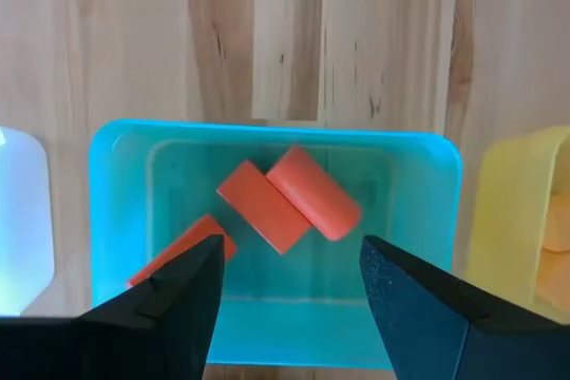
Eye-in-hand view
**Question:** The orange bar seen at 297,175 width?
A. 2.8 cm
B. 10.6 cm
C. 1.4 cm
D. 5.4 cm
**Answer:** A.

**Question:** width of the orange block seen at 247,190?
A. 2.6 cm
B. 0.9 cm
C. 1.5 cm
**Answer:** A.

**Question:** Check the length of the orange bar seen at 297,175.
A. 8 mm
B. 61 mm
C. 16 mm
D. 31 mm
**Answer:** B.

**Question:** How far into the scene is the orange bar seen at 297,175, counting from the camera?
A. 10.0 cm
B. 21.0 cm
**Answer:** B.

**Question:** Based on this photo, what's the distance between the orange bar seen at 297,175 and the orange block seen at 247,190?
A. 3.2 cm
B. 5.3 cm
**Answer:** A.

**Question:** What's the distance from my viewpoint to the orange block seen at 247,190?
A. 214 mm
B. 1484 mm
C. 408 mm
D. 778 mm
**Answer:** A.

